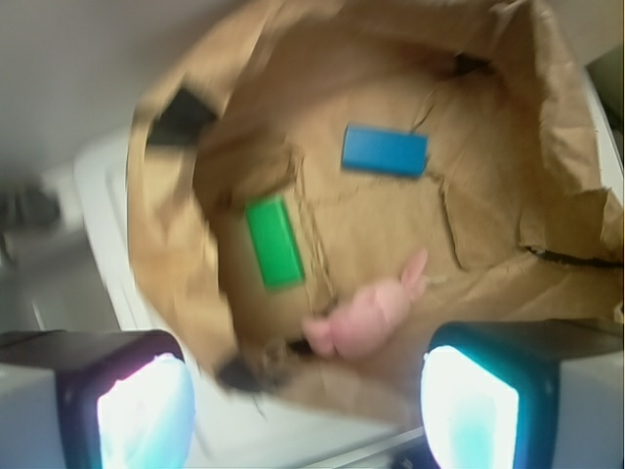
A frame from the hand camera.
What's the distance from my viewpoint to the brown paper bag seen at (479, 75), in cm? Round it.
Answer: It's about 24 centimetres away.
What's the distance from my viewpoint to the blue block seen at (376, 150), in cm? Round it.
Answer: It's about 24 centimetres away.
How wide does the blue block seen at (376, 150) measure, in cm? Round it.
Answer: Maybe 3 centimetres.
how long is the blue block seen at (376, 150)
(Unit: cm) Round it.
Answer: 6 centimetres, roughly.
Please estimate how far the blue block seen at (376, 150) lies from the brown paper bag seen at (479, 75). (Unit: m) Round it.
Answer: Straight line: 0.10 metres.
